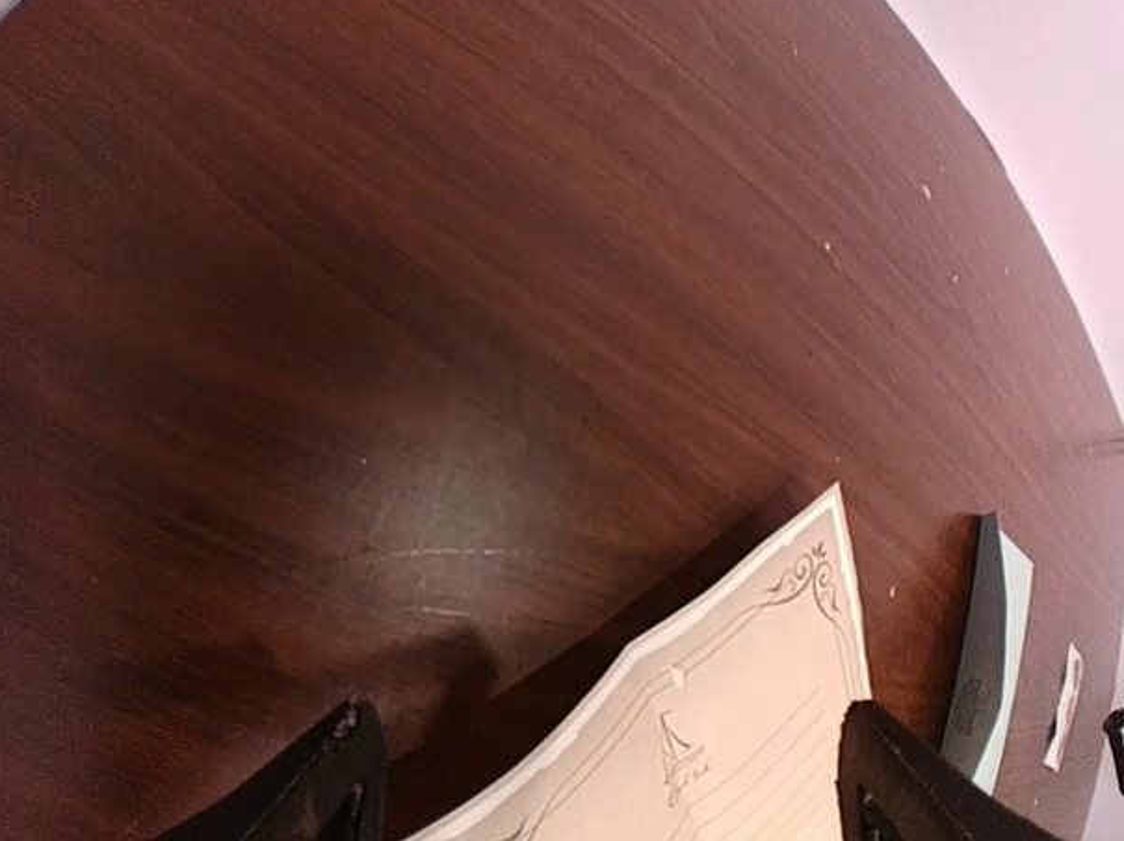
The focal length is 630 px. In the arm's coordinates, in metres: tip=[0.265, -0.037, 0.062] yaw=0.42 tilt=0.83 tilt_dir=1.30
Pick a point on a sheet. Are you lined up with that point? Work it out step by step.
Sheet: at (706, 736)
Where the gripper would land if lowered straight down: (472, 670)
Offset right in the image ≈ 0.069 m
Offset up in the image ≈ -0.027 m
Image right, in the arm's axes = (cos(yaw), sin(yaw)) = (cos(0.42), sin(0.42)) = (0.913, 0.408)
Image up, in the arm's axes = (-sin(yaw), cos(yaw)) = (-0.408, 0.913)
Move = offset right · image right + offset up · image up = 0.069 · (0.913, 0.408) + (-0.027) · (-0.408, 0.913) = (0.074, 0.004) m
Target = tip + move = (0.265, -0.037) + (0.074, 0.004) = (0.339, -0.033) m
Distance to move = √(0.074² + 0.004²) = 0.074 m
Lined up (within 0.02 m)? 0.074 ≥ 0.02, so no
